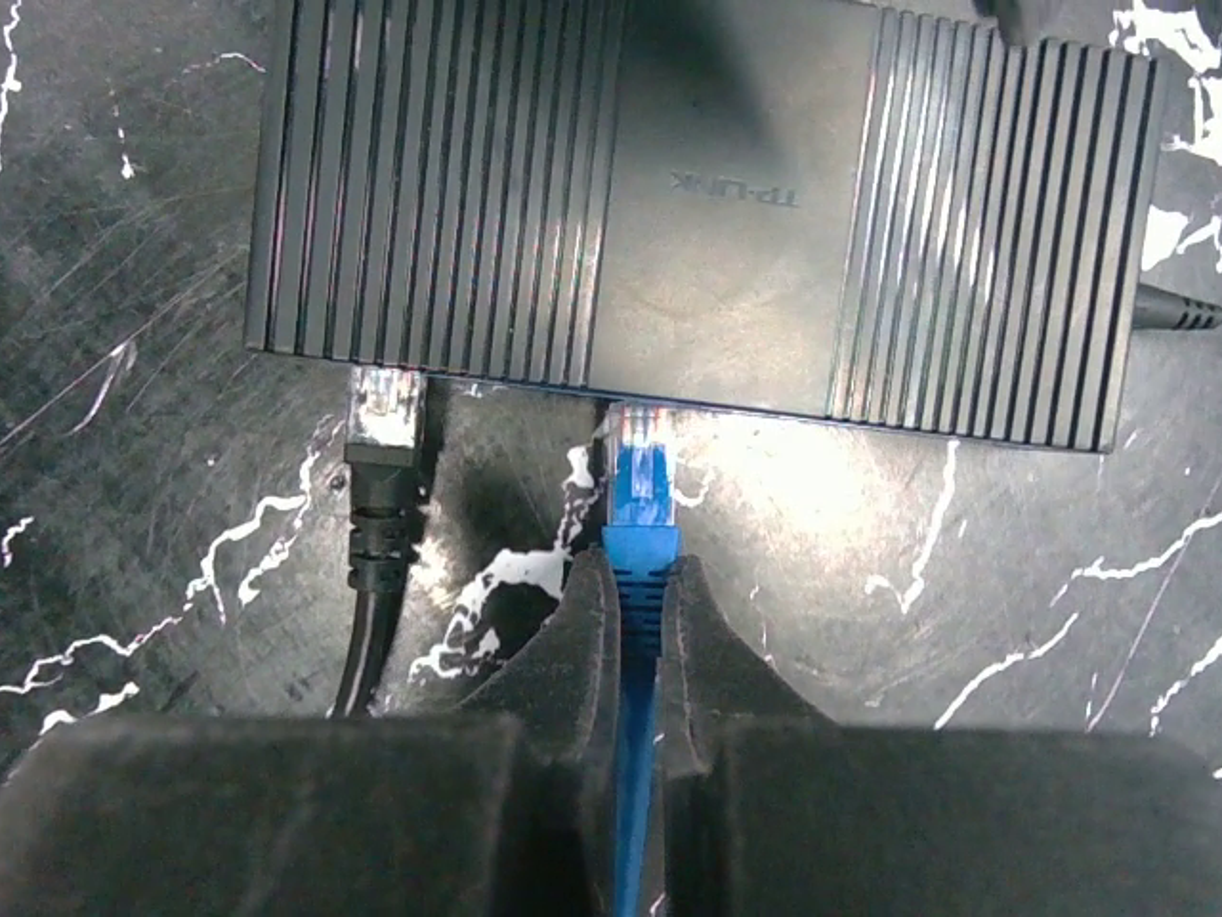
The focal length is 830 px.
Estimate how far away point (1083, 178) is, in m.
0.14
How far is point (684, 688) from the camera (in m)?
0.09
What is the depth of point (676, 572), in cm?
13.2
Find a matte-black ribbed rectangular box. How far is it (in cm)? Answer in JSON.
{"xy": [758, 205], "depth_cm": 13.1}
